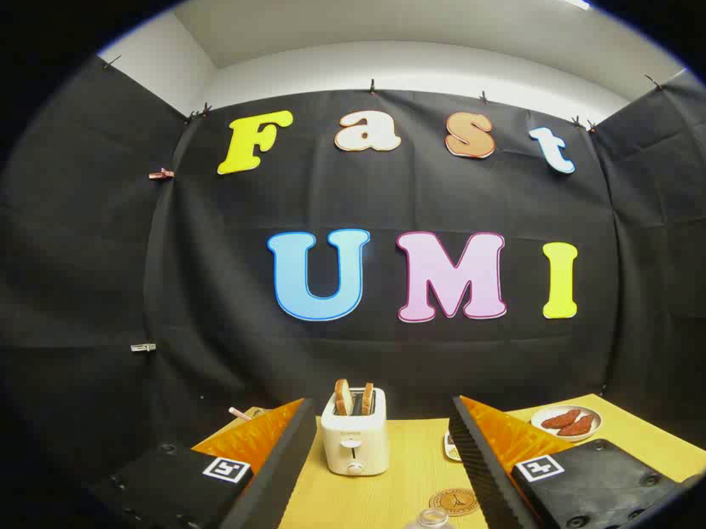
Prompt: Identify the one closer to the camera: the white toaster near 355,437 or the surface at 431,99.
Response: The white toaster near 355,437

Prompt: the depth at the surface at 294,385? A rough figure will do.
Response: 77 cm

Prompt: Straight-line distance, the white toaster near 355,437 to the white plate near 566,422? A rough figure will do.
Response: 57 cm

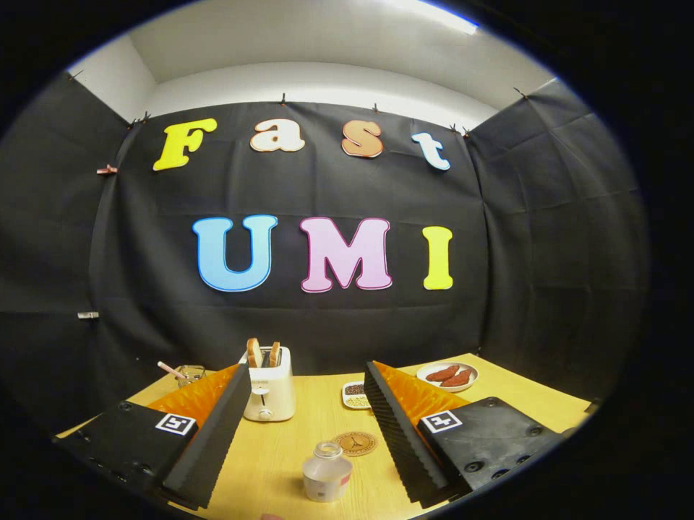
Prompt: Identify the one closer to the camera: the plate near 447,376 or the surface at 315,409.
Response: The surface at 315,409

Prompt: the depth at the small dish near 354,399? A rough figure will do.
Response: 52 cm

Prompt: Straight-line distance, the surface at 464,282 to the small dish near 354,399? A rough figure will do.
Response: 83 cm

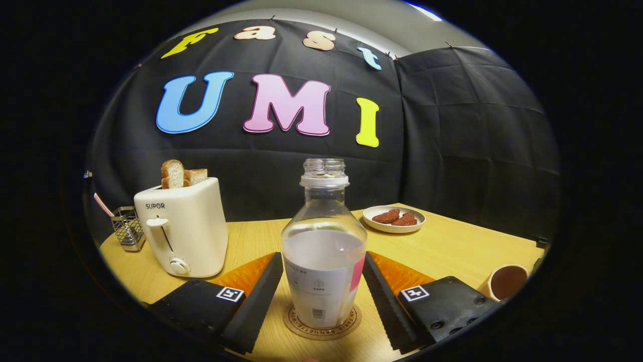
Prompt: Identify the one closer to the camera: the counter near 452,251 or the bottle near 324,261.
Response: The bottle

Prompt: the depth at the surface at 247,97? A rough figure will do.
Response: 47 cm

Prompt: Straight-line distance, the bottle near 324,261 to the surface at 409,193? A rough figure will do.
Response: 109 cm

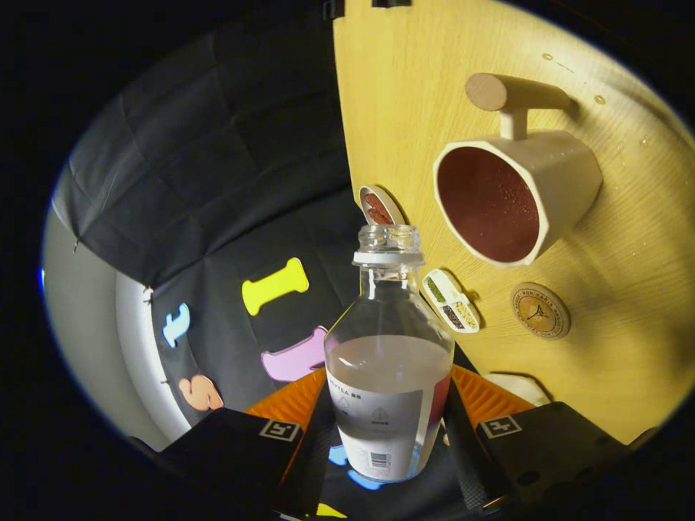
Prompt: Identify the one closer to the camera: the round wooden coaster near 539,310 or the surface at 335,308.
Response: The round wooden coaster near 539,310

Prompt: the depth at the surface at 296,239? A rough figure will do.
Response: 101 cm

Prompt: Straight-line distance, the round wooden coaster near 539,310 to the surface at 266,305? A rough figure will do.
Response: 86 cm

